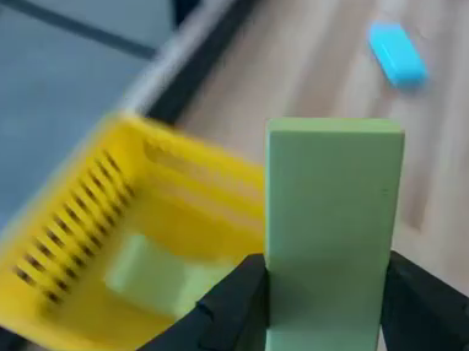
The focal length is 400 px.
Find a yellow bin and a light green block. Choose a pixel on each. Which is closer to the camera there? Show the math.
Yellow bin: pixel (144, 177), depth ~ 24.5 cm
Light green block: pixel (333, 156), depth ~ 8.2 cm
Compare the depths: 8.2 < 24.5
Closer to the camera: light green block
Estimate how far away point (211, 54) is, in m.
0.314
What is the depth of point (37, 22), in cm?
120.4
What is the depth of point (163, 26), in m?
1.240
